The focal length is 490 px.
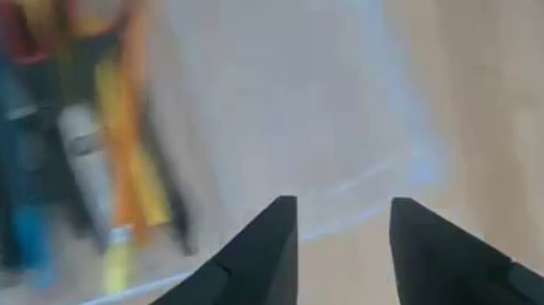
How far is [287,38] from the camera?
0.326 m

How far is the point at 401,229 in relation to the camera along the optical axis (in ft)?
0.304

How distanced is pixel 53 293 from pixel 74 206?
45 millimetres

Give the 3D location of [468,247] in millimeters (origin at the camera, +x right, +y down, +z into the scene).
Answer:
(32, 15, 78)

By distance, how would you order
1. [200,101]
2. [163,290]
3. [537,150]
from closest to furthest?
[163,290], [200,101], [537,150]

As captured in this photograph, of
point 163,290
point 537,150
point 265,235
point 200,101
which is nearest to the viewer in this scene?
point 265,235

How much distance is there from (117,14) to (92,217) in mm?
125

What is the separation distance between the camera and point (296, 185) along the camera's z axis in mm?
296

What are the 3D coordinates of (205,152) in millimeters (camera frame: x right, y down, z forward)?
(-39, 0, 290)

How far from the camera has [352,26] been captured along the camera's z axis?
340mm

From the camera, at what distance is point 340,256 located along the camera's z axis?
289 mm

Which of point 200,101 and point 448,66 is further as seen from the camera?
point 448,66

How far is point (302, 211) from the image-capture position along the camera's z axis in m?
0.293

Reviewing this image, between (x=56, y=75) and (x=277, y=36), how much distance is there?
138 millimetres

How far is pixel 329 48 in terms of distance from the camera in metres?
0.331

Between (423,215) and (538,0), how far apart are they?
0.377 metres

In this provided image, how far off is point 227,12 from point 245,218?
0.137m

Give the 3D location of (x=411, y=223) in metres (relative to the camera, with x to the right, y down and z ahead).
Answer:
(0.026, 0.013, 0.089)

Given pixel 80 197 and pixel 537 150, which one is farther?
pixel 537 150

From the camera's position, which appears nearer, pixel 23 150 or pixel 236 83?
pixel 23 150

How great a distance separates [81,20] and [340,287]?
0.723 feet

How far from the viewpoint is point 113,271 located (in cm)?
26.1

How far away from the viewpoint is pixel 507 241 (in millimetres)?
315
